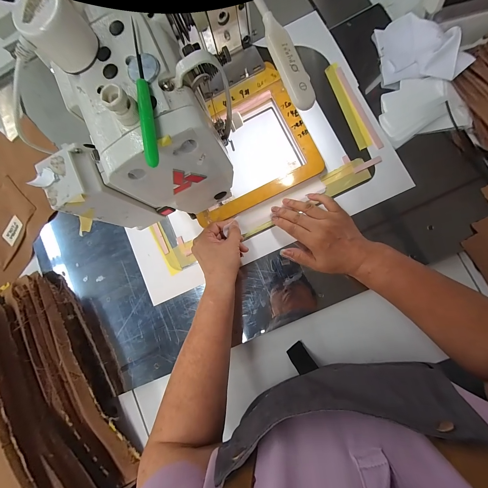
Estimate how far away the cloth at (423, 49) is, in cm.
37.6
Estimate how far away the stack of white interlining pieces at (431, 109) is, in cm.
38.1
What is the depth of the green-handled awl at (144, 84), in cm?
16.7
